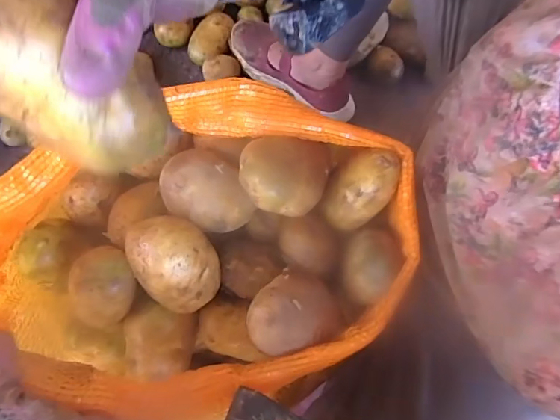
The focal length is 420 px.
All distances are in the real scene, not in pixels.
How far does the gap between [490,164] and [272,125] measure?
15.5cm

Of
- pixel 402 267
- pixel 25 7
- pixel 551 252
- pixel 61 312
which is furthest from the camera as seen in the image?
pixel 61 312

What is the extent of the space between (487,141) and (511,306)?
10.0cm

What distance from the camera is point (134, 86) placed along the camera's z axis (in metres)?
0.19

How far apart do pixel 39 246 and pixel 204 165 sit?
157 mm

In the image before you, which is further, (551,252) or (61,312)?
(61,312)

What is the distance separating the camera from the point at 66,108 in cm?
17.6

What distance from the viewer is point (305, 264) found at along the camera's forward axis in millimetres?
344

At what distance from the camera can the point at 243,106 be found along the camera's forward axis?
0.33 metres

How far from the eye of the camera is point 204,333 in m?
0.36

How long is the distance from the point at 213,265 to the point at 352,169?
0.13 meters

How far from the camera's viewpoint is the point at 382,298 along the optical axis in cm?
31.1

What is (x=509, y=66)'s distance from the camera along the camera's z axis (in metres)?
0.25

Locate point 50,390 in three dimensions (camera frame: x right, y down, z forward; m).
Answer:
(-0.139, 0.109, 0.257)

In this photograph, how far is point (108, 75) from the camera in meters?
0.17

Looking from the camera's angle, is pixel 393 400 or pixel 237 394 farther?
pixel 393 400

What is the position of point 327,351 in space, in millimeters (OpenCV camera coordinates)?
(34, 100, 300)

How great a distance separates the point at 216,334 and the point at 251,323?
59 mm

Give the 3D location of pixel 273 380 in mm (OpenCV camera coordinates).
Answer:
(-4, 119, 295)

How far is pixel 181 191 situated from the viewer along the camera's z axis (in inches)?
12.81

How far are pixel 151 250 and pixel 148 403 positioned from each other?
0.10 meters

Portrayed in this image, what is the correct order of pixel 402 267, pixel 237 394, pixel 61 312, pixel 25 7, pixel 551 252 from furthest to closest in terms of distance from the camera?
pixel 61 312
pixel 402 267
pixel 237 394
pixel 551 252
pixel 25 7
